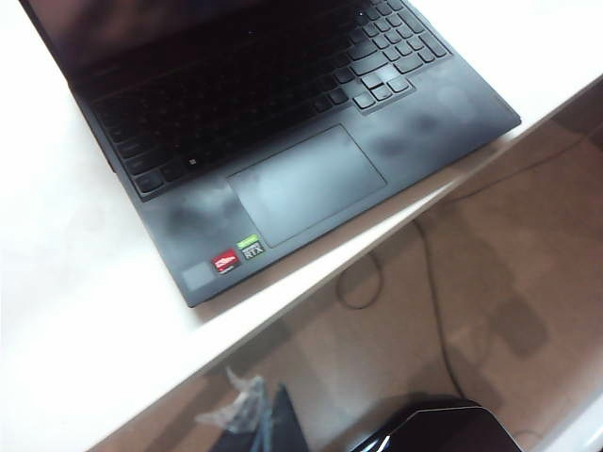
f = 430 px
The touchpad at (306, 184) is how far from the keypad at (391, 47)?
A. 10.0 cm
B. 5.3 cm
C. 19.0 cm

C.

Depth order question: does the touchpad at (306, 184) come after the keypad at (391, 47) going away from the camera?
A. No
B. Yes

A.

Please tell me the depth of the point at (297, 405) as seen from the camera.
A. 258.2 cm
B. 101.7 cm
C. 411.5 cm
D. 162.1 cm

B.

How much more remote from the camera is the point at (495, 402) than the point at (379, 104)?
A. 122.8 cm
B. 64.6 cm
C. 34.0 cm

B.

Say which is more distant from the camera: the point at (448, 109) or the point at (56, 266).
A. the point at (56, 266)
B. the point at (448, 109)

B.

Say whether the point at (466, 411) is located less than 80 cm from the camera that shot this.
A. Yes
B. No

B.

